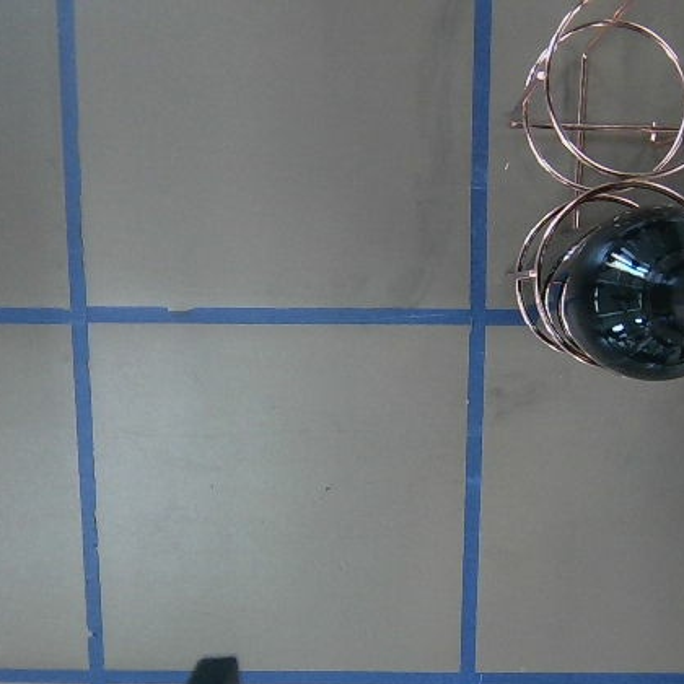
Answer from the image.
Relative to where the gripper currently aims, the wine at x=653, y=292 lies 3.0 in to the right and 3.3 in up.
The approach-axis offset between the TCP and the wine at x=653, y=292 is 4.7 in.
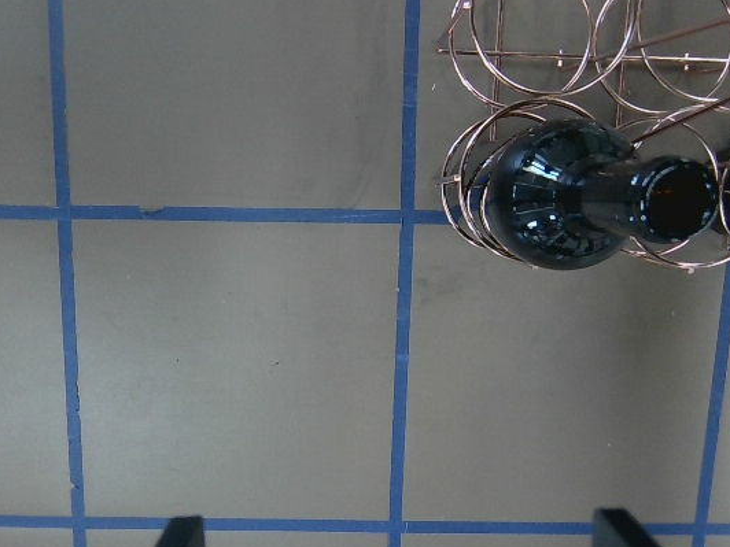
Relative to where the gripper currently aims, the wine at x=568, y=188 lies 3.1 in to the right and 3.6 in up.
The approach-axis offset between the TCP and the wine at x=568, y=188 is 4.4 in.
